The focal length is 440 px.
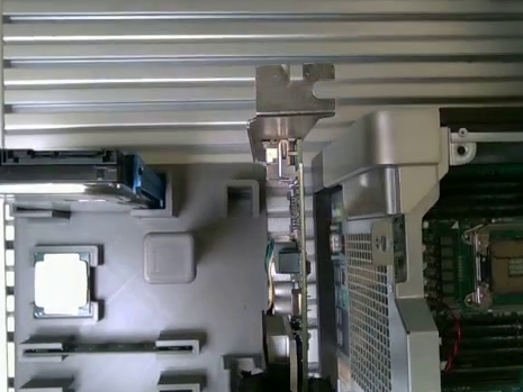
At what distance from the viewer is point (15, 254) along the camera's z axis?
0.37 meters

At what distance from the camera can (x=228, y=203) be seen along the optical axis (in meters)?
0.38

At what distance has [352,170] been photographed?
0.902 ft

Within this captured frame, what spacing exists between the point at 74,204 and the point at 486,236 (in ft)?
1.13

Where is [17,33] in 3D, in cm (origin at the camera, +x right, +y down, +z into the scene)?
(-21.9, -14.7, 39.8)

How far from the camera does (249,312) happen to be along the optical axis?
1.261 feet

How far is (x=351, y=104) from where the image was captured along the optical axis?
416 mm

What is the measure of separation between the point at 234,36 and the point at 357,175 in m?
0.21

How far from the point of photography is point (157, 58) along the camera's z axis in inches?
16.03

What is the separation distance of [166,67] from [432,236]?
0.28 meters

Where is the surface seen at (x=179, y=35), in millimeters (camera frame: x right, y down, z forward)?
(-75, -146, 409)

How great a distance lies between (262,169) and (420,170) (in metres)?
0.18

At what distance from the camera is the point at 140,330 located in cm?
37.5

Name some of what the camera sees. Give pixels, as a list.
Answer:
- gpu [292,118]

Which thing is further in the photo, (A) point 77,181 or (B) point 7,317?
(B) point 7,317

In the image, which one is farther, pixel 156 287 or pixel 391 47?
pixel 391 47

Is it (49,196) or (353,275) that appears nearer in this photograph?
(49,196)

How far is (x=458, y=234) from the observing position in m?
0.39
